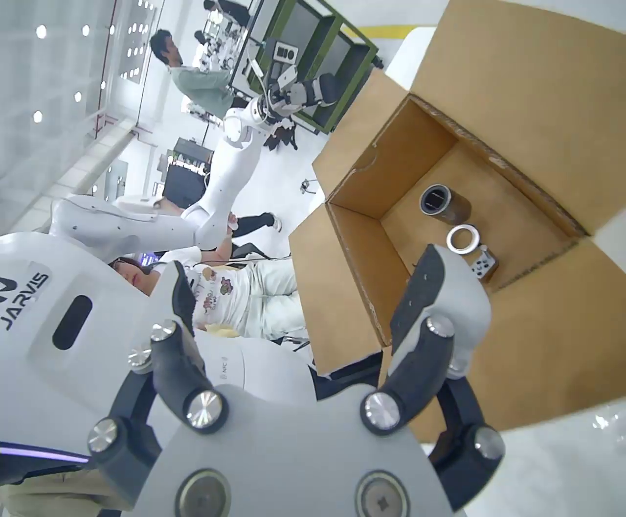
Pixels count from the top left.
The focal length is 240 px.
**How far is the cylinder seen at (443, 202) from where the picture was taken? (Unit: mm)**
369

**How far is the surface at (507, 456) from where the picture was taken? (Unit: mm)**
274

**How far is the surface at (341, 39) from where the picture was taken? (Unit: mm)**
1607

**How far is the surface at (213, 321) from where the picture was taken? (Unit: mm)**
1050

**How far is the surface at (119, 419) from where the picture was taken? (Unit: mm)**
61

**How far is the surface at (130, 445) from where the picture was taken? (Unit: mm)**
57

